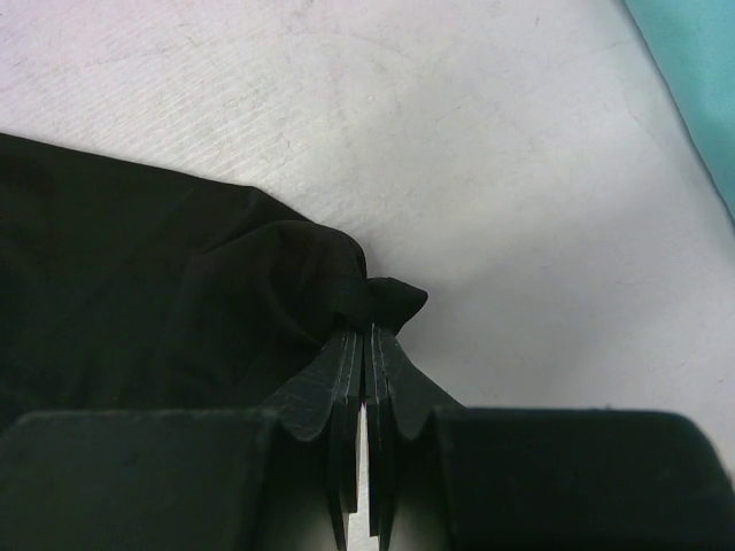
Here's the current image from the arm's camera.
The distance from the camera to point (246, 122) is 19.7 cm.
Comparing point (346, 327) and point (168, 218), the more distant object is point (168, 218).
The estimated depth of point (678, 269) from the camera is 18.2 cm.
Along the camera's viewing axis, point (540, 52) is 18.6 cm out.
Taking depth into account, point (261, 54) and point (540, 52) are 11.9 cm apart.
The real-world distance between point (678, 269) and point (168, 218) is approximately 21.5 cm.
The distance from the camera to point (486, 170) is 18.8 cm.
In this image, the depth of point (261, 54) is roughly 19.6 cm.
